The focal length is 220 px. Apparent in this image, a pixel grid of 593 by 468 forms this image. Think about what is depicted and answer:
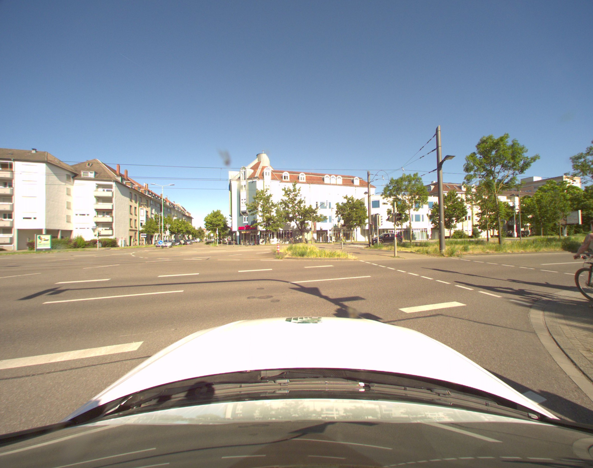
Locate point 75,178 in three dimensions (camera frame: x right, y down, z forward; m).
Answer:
(-45.12, -10.74, 44.49)

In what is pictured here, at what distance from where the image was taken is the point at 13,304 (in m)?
5.24

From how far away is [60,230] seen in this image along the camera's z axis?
4122 centimetres

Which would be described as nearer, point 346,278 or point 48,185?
point 346,278

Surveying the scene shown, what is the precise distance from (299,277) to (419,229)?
55645mm

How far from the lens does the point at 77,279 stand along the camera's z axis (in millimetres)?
8355

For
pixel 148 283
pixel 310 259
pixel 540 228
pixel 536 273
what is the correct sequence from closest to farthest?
pixel 148 283 < pixel 536 273 < pixel 310 259 < pixel 540 228

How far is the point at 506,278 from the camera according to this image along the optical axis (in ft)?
23.9

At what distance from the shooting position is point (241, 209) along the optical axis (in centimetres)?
4704

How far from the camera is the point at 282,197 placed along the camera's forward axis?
1971 inches

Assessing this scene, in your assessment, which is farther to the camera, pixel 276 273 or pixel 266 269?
pixel 266 269

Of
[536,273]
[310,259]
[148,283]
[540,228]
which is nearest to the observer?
[148,283]

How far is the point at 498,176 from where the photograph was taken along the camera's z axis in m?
15.9

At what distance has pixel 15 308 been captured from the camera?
16.2 feet

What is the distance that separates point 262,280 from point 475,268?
881 centimetres

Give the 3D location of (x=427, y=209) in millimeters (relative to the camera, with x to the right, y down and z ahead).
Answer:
(31810, -5661, 55531)

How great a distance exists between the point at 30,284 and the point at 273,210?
106 ft

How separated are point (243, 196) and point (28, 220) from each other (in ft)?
116

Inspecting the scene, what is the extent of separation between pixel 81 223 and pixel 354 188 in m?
59.6

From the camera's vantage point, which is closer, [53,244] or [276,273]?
[276,273]

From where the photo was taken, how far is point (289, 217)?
46.9 m

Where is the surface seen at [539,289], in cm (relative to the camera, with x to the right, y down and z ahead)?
(638, 149, 593)

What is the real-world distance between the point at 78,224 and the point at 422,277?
61.4m
